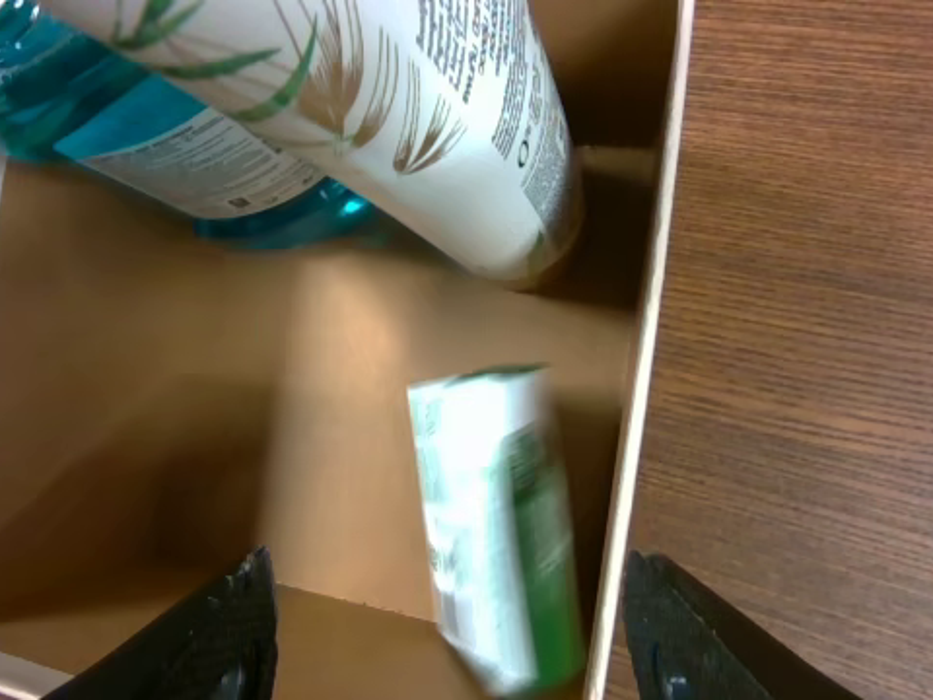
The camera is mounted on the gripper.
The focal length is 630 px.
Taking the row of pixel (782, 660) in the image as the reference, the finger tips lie above it.
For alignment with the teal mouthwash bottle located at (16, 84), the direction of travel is left.
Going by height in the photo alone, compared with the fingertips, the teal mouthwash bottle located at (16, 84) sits higher.
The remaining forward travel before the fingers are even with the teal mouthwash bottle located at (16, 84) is 63 mm.
